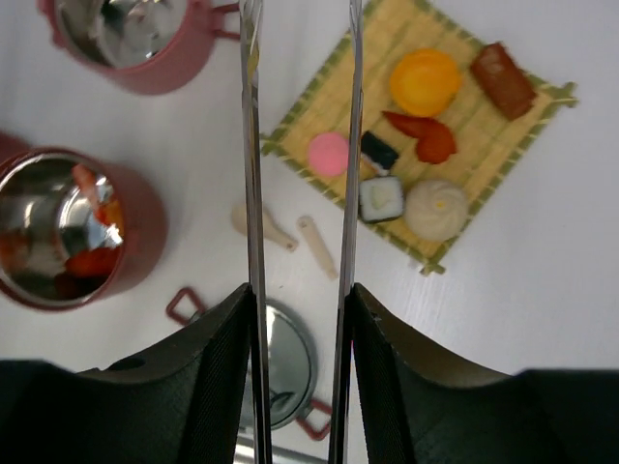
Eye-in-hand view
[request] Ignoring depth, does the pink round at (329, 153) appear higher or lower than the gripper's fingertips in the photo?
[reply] Higher
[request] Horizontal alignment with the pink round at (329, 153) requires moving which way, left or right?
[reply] right
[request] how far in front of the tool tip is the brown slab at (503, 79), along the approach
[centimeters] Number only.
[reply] 25.7
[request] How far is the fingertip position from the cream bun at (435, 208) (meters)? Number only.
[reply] 0.230
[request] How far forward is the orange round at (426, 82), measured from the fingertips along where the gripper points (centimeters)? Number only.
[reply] 25.7
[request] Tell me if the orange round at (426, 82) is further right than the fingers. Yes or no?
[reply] Yes
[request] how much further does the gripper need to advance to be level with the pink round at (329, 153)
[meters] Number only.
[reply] 0.225
